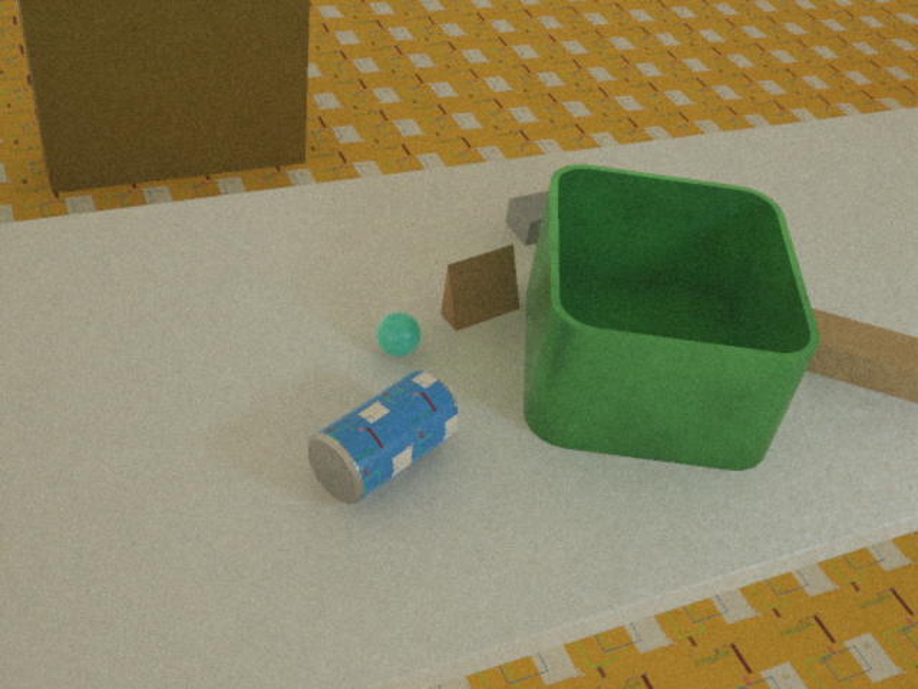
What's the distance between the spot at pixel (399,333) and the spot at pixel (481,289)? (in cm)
11
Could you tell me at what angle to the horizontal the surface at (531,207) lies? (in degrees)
0
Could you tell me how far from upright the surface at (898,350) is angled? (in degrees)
71
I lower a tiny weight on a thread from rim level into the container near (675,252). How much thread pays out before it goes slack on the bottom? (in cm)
13
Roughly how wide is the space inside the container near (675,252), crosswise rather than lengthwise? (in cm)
22
